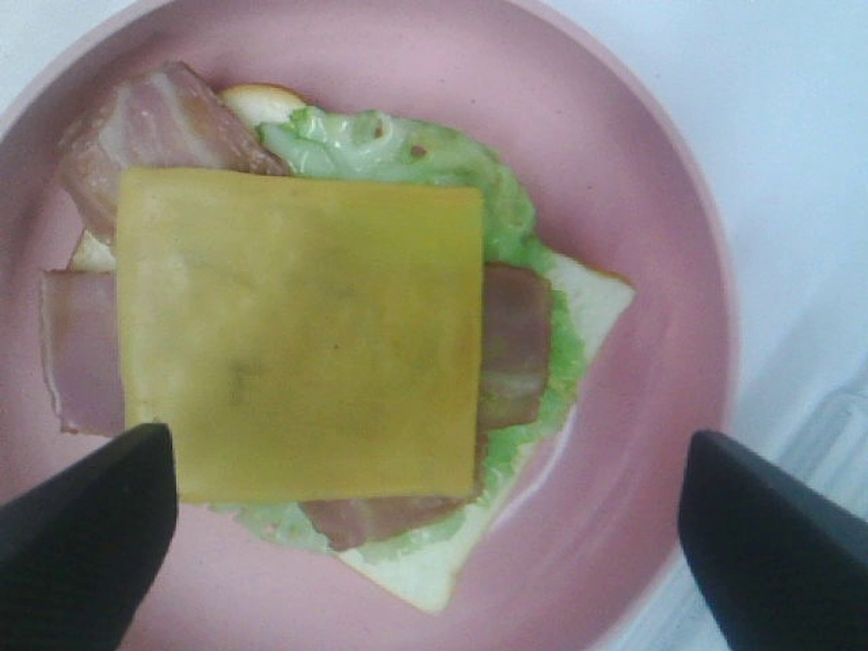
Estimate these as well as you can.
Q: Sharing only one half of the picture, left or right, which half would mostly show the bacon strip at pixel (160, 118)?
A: Left.
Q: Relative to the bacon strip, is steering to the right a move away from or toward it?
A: Away from.
